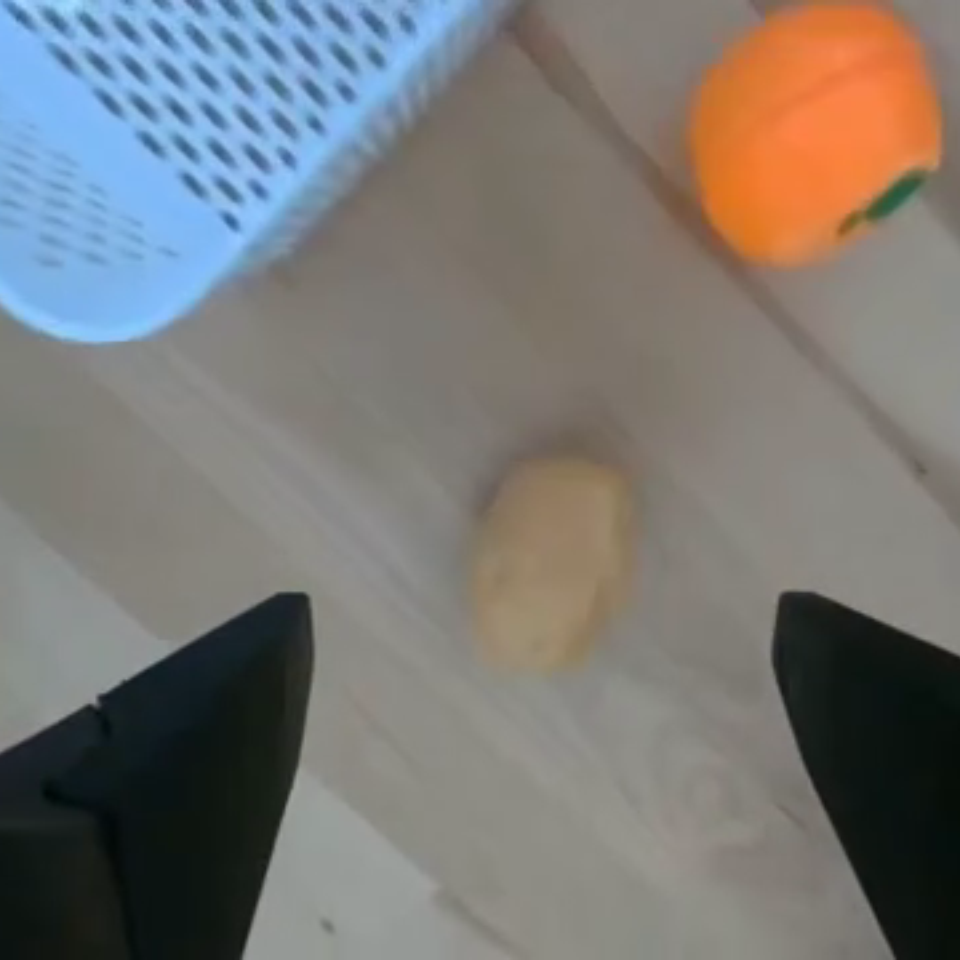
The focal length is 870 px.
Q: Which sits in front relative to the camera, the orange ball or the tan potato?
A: orange ball
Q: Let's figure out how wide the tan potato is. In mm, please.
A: 40
